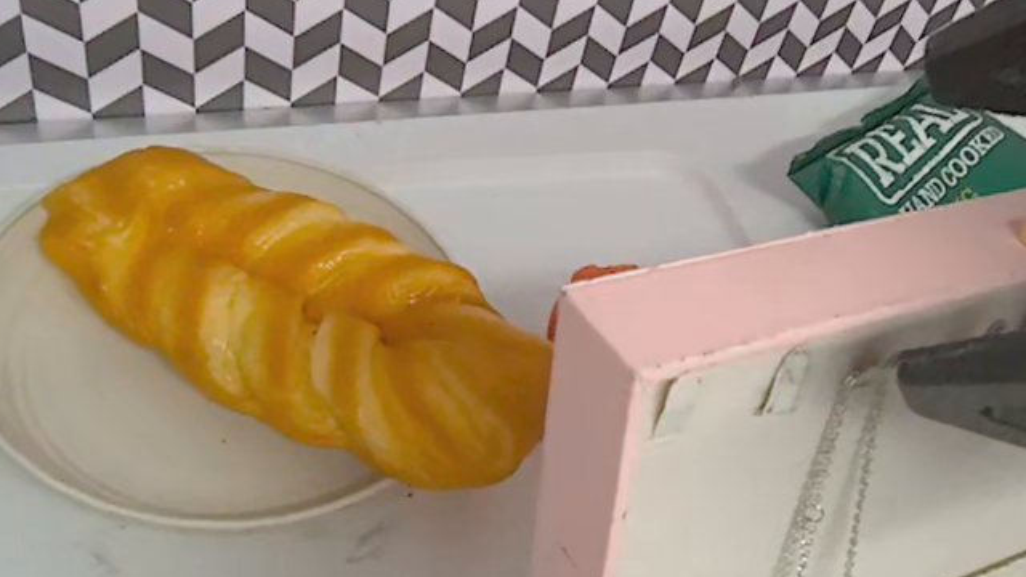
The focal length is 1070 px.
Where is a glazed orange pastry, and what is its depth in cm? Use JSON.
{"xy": [321, 332], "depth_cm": 40.3}
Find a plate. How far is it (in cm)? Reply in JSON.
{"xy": [76, 398], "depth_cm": 42.5}
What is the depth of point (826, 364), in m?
0.206
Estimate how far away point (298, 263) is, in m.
0.426
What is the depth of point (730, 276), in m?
0.204
